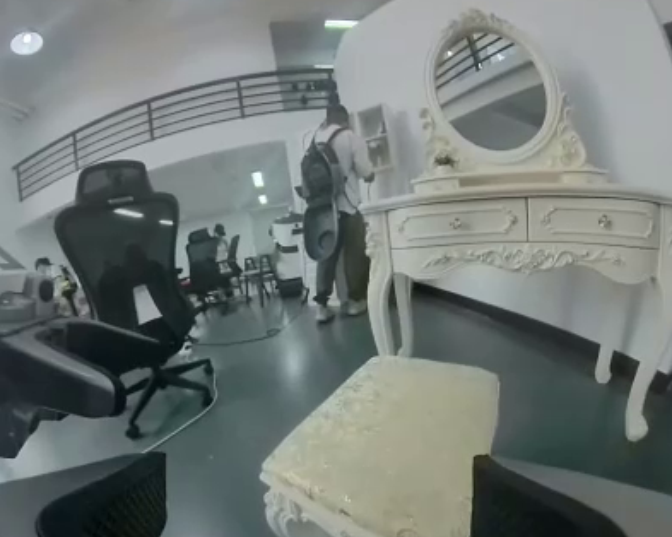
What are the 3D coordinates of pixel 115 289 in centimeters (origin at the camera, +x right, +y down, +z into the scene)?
(-88.2, 4.2, 85.4)

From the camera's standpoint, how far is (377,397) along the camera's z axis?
361mm

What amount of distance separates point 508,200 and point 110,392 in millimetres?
868

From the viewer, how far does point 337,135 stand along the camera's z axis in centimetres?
192.4

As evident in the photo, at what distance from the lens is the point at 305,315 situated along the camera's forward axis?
2433 mm

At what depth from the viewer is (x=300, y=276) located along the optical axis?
11.290 ft

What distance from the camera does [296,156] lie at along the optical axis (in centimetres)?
405.5

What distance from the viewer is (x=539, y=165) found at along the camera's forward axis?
35.02 inches

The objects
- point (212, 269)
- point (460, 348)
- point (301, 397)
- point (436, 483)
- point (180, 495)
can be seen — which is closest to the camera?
point (436, 483)

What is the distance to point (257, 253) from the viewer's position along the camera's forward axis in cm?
347.7

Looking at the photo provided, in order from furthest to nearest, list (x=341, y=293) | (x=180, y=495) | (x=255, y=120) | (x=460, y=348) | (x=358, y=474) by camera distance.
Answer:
(x=255, y=120) > (x=341, y=293) > (x=460, y=348) > (x=180, y=495) > (x=358, y=474)

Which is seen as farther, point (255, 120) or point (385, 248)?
point (255, 120)

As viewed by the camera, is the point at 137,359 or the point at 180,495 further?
the point at 180,495

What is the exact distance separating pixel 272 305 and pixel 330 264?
1323 millimetres

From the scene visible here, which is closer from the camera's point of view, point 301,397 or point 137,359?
point 137,359

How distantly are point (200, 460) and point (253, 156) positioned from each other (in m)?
4.391

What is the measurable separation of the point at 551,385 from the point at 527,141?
102.8 centimetres

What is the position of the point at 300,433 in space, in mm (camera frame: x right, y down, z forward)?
(-48, 223, 304)

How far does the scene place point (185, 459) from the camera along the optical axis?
0.710 metres

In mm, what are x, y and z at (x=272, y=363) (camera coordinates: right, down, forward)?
(-387, 568, 1473)

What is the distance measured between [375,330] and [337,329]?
1.075 meters

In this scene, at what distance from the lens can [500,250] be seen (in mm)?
697

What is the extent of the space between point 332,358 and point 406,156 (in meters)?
2.065
